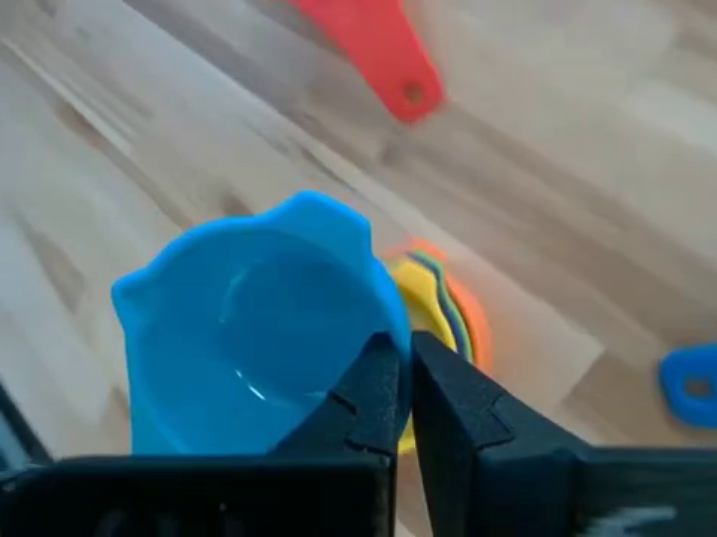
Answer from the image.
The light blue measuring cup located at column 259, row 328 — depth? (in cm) 12.8 cm.
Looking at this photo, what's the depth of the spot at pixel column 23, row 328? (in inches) 15.5 in.
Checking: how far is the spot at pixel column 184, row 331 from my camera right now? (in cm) 12.2 cm.
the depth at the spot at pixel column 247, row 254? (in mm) 122 mm.
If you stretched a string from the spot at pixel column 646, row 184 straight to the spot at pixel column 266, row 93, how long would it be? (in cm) 21.2 cm.
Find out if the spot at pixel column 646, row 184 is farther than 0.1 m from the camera Yes.
